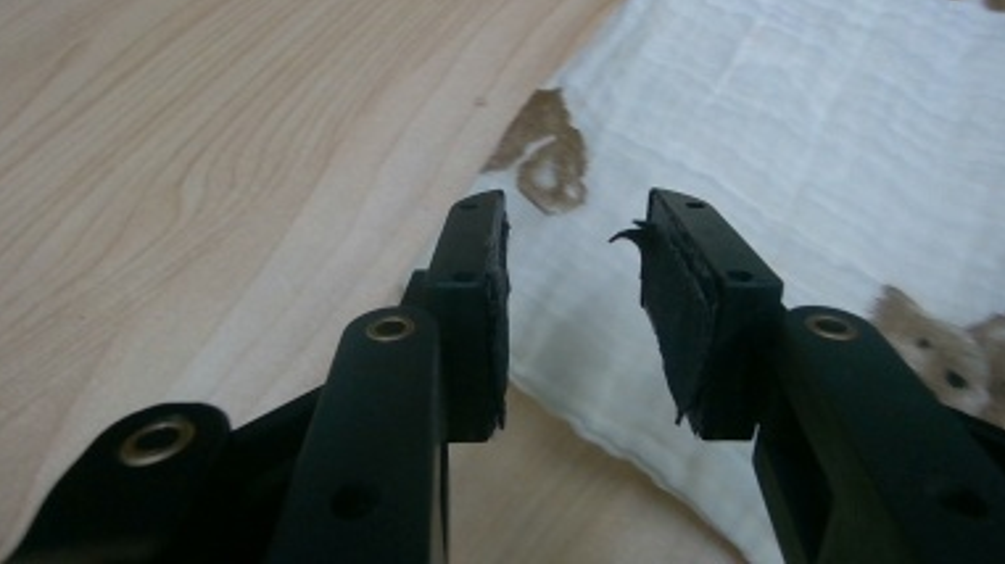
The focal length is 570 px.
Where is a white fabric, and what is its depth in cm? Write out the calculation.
Position in the image: (790, 88)
Endpoints: (615, 16), (983, 316)
Span in pixels = √((983 - 615)² + (316 - 16)²) = 475 px
True span ≈ 14.3 cm
Distance = focal length × true span / span in pixels = 570 × 14.3 / 475 = 17.2 cm
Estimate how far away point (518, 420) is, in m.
0.14
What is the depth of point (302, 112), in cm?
18.0
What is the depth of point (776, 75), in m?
0.19
